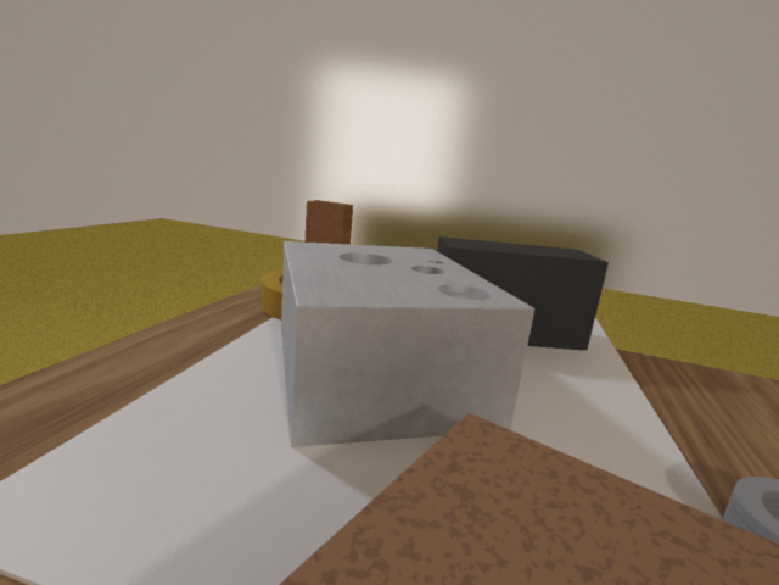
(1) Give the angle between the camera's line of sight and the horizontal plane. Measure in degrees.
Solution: 16
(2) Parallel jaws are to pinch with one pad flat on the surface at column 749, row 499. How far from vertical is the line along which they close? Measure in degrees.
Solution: 0
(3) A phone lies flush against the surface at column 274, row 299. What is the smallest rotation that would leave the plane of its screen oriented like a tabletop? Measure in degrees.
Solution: 90
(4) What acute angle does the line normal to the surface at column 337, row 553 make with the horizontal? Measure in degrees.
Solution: 90
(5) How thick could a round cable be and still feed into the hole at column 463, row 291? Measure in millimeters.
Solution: 28
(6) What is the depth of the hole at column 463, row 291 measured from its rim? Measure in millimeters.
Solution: 4
